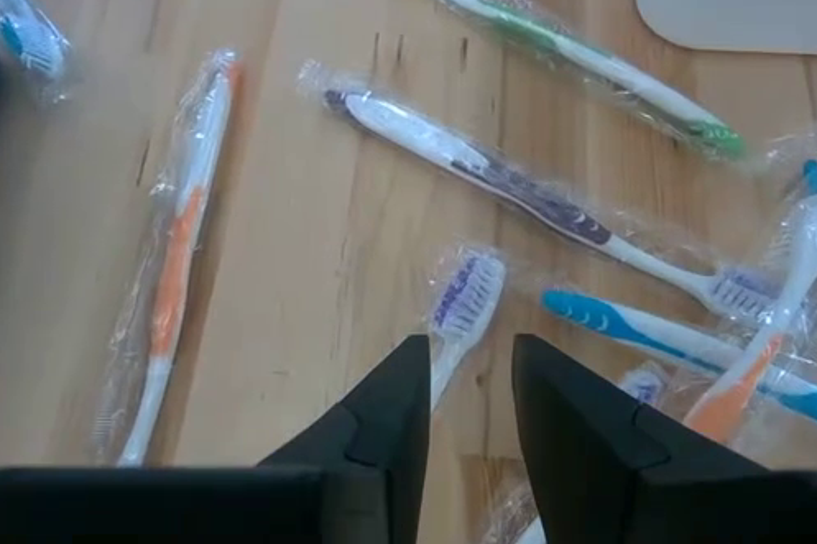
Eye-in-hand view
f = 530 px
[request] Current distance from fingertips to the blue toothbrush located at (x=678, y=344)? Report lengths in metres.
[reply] 0.090m.
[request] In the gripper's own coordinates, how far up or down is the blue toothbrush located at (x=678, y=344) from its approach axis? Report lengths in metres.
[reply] Down: 0.028m.
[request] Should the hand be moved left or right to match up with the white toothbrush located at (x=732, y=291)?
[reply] Right.
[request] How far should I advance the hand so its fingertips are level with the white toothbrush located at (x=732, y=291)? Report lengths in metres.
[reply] 0.068m.
